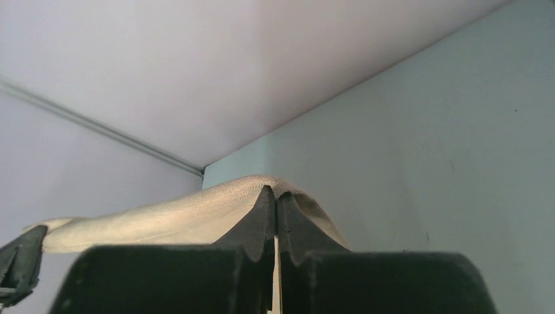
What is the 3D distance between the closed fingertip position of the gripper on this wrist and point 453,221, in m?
0.452

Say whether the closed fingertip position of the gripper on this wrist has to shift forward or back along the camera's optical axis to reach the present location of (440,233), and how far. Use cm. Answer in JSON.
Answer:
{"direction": "forward", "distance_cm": 33.4}

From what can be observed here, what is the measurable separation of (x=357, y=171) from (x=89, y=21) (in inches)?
27.53

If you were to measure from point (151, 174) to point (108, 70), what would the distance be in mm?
434

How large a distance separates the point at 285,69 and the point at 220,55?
17.0cm

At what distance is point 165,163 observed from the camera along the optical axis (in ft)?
3.713

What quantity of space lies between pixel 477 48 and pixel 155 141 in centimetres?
100.3

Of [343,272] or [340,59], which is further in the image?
[340,59]

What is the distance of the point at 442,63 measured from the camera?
0.613 metres

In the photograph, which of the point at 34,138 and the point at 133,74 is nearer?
the point at 133,74

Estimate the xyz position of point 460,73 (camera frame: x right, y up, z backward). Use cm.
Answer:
(37.2, 17.2, -57.5)

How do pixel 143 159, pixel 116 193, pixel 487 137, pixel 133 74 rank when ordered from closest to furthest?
pixel 487 137 → pixel 133 74 → pixel 116 193 → pixel 143 159

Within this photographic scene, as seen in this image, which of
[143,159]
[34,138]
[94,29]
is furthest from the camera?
[143,159]

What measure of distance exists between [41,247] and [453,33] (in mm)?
856

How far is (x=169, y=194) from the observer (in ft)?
3.614

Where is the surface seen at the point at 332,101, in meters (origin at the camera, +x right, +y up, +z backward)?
(0.150, 0.159, -0.801)

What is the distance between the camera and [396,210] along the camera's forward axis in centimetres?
55.3

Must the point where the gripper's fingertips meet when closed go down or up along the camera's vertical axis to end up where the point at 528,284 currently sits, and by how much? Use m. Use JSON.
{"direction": "down", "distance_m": 0.159}

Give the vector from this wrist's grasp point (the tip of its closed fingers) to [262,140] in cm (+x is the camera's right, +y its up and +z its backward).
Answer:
(-5.9, 7.4, -81.2)

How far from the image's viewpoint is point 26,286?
370 millimetres

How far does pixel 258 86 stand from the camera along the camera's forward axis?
31.57 inches

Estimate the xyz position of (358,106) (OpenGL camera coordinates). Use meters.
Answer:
(0.202, 0.130, -0.728)

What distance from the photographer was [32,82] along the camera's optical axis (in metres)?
0.804

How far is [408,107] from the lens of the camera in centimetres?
62.5

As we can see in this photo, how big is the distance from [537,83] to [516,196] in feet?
0.672

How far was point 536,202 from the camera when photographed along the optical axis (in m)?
0.414

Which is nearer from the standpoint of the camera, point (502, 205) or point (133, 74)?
point (502, 205)
